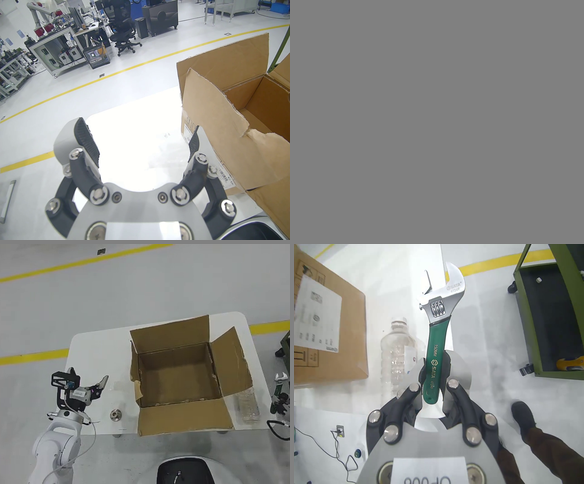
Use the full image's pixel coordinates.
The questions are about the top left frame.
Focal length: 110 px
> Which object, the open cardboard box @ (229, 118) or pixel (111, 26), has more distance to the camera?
pixel (111, 26)
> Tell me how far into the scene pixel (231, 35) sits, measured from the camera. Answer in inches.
85.6 inches
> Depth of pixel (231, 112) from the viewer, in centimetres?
16.9 centimetres
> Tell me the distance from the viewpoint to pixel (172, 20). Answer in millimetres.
2870 millimetres
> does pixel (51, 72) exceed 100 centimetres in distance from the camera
yes
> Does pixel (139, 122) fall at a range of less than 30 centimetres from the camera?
no
